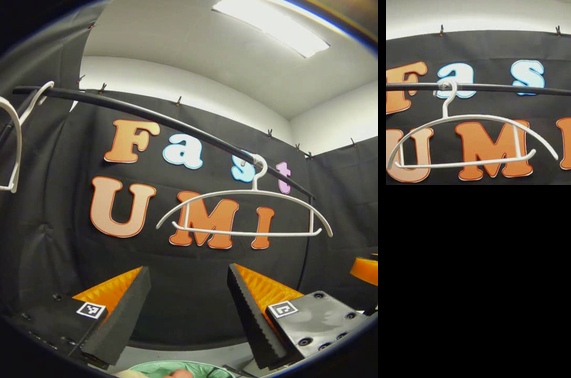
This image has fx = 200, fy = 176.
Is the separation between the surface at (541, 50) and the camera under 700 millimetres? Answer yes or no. No
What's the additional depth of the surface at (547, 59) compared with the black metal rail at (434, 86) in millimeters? 727 millimetres
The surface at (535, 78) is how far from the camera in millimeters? 1070 millimetres
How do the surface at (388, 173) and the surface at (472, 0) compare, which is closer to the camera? The surface at (388, 173)
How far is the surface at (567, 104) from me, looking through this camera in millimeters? 990 millimetres
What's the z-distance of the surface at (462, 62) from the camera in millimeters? 1142 millimetres
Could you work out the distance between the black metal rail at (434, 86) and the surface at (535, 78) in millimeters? 793 millimetres
